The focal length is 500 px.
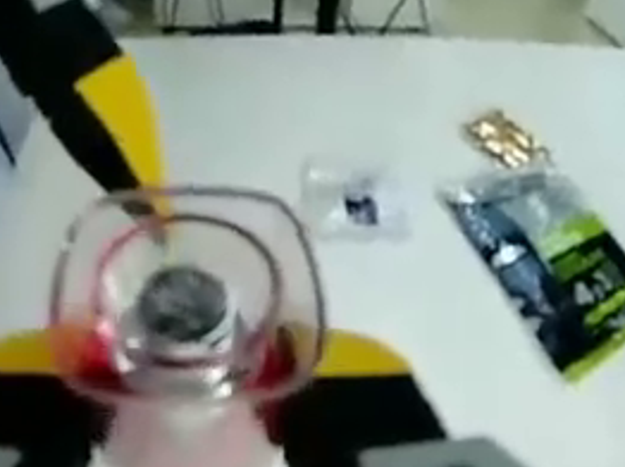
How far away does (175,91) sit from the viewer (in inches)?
14.54

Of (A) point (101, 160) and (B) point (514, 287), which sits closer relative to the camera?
(A) point (101, 160)

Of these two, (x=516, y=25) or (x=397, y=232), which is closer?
(x=397, y=232)

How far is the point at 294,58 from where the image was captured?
424 mm

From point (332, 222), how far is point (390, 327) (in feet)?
0.252

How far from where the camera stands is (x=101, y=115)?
0.115m

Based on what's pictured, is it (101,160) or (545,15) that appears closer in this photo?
(101,160)

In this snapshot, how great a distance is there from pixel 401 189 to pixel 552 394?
168mm

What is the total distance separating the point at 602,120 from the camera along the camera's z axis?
432mm

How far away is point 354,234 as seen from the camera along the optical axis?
11.91 inches

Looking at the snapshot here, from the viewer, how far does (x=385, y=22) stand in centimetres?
207.7

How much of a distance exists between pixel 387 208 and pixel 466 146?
103 mm

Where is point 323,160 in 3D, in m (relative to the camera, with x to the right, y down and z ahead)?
(0.008, -0.049, 0.341)

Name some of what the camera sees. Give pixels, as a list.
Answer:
- clear cap (182, 291)

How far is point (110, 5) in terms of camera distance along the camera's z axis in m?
1.831

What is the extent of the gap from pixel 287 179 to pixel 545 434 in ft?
0.740

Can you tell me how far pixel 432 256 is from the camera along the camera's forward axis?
11.79 inches

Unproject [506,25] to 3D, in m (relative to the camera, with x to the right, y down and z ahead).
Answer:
(1.105, -1.028, 2.403)
